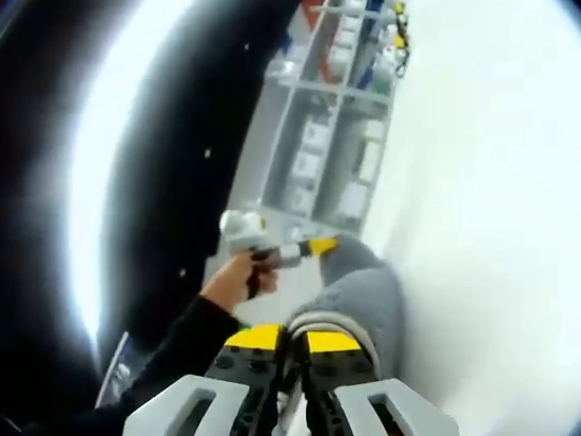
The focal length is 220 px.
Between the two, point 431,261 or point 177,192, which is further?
point 177,192

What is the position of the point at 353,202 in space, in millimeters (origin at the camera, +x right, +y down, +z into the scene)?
(701, -176, 2407)

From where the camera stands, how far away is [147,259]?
7.071 ft

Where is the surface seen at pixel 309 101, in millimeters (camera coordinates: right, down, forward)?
(279, -1665, 2899)

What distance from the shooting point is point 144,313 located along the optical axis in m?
2.21

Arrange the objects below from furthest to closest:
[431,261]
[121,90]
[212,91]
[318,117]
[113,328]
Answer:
[318,117], [212,91], [113,328], [121,90], [431,261]

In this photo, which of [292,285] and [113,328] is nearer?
[113,328]

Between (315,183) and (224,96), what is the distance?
5.694 feet

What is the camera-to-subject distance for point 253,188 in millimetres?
3188

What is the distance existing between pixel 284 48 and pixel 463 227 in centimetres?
423.8

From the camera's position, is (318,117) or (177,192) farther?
(318,117)

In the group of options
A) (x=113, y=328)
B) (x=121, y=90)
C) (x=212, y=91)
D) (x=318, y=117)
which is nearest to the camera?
(x=121, y=90)

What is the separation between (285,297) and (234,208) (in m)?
1.48

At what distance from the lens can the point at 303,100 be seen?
2732 mm

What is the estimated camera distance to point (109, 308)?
1670 millimetres

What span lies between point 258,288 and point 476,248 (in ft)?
1.19

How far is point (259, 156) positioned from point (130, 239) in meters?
2.08

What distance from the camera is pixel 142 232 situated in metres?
2.03

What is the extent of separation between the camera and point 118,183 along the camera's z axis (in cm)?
159.7

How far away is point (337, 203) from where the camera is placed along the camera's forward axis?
2.84 metres

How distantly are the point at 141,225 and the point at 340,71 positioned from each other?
2.99m

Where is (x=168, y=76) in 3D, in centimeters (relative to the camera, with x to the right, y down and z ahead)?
(-126.5, -149.4, 173.9)

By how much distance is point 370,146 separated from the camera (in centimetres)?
237.4
